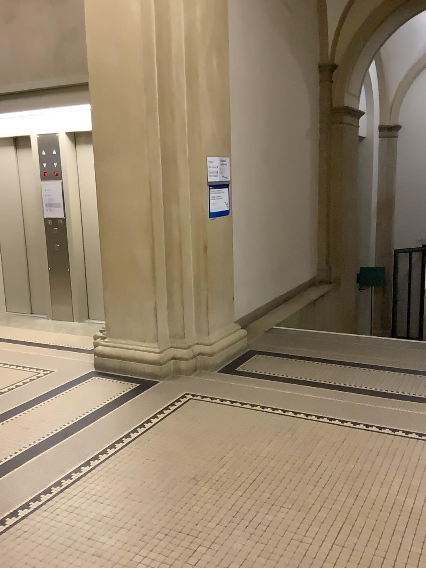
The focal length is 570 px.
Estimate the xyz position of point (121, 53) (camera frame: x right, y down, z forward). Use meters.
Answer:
(-0.71, -1.78, 4.42)

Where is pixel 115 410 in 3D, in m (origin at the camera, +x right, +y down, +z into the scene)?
(-0.70, 0.90, 4.10)

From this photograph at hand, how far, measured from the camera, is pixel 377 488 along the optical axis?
299cm

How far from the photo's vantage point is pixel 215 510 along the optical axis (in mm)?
2830

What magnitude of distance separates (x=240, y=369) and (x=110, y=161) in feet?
6.60

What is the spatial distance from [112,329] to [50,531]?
238 centimetres

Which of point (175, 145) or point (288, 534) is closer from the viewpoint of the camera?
point (288, 534)

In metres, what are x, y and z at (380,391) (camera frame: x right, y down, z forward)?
(1.25, 0.80, 4.32)

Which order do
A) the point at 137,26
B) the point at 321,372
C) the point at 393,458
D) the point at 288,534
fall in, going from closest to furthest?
1. the point at 288,534
2. the point at 393,458
3. the point at 137,26
4. the point at 321,372

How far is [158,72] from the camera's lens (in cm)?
452

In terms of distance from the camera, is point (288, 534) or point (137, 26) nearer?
point (288, 534)

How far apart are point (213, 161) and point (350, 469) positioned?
2.77 m

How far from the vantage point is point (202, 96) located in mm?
4771

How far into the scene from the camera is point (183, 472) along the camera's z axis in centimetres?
321

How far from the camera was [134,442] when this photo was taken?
3587mm

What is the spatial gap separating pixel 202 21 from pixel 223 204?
1498mm

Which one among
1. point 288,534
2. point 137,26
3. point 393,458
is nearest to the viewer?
point 288,534

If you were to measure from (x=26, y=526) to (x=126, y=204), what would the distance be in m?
2.66

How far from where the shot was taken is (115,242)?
4722 mm

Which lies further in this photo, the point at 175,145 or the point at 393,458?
the point at 175,145

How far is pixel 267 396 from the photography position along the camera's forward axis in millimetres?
4295

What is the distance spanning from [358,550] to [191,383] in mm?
2290

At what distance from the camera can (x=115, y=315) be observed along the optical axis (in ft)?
16.0
